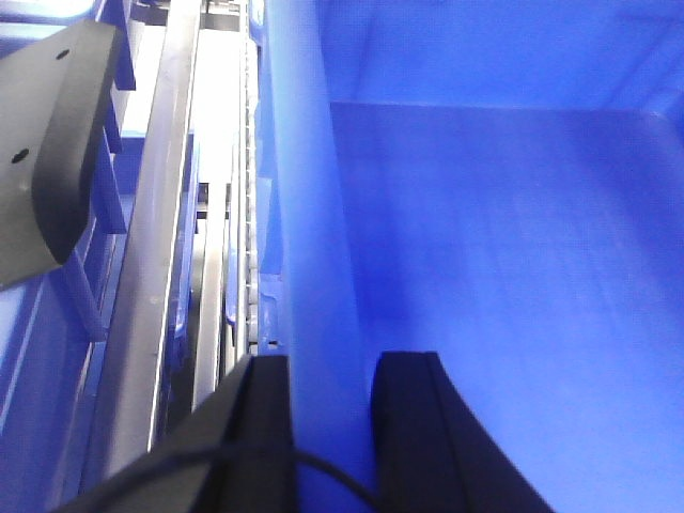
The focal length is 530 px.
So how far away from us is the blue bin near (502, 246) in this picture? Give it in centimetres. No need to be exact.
32 cm
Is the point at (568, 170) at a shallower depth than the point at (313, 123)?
no
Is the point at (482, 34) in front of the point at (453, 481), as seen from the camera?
no
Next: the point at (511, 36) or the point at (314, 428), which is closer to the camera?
the point at (314, 428)
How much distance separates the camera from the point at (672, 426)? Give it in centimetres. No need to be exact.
28 cm
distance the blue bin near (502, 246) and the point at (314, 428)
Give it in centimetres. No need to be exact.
26 cm
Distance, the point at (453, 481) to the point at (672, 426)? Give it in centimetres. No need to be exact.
28 cm
